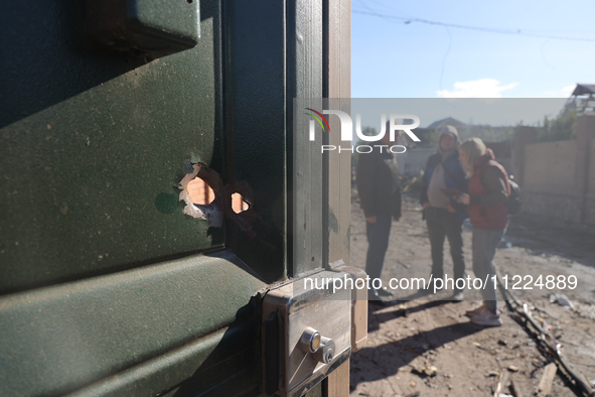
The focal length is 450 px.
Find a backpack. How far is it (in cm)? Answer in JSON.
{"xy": [513, 199], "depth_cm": 419.8}
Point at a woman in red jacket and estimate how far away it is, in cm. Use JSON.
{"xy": [484, 219], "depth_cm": 406.9}
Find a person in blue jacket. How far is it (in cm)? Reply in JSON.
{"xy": [446, 206], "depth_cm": 458.6}
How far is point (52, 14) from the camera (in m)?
1.262
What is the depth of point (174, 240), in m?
1.431
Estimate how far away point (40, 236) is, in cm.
126.1
